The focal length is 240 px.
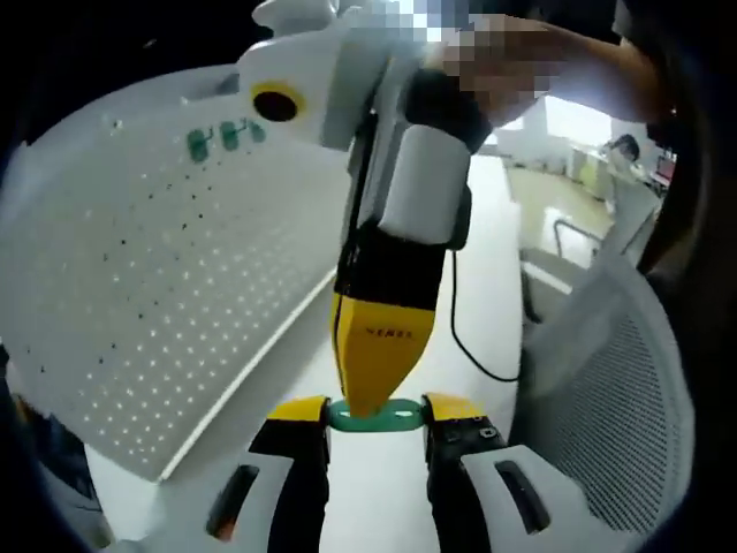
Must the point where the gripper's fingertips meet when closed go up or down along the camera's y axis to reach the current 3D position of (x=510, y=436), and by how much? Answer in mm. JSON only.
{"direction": "down", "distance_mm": 116}

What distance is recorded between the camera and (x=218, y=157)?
0.235 meters

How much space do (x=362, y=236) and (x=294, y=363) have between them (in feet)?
1.045

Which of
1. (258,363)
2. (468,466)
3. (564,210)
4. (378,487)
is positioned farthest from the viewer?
(564,210)

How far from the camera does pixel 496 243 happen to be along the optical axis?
0.504m

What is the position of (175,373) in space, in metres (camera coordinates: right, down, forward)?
(-0.242, 0.114, 0.214)

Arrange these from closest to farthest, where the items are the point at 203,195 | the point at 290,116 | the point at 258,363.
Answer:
the point at 290,116, the point at 203,195, the point at 258,363

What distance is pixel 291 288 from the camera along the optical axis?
15.91 inches

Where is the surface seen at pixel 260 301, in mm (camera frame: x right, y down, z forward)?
(-168, 30, 344)

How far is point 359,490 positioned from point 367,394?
0.656 ft

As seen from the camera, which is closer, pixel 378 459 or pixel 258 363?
pixel 378 459

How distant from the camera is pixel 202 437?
0.754 ft

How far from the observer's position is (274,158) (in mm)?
320

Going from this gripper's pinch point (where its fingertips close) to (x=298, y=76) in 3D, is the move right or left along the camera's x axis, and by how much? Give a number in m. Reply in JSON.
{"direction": "left", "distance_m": 0.025}

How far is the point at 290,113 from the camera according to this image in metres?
0.086

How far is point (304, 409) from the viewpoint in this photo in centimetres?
8.7

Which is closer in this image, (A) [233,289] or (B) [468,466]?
(B) [468,466]

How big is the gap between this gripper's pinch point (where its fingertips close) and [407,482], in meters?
0.162

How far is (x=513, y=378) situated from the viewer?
0.248 metres

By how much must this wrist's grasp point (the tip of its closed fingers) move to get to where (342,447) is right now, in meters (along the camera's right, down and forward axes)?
(-0.029, 0.132, 0.099)

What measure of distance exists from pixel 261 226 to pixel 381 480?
35.7 cm

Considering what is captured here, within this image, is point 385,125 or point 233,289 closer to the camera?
point 385,125

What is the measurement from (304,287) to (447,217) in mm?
398

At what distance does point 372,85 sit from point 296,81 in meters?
0.030

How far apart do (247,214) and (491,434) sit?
1.144 ft

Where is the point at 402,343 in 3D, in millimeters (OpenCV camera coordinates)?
(9, 18, 71)

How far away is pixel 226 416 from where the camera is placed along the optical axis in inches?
10.30
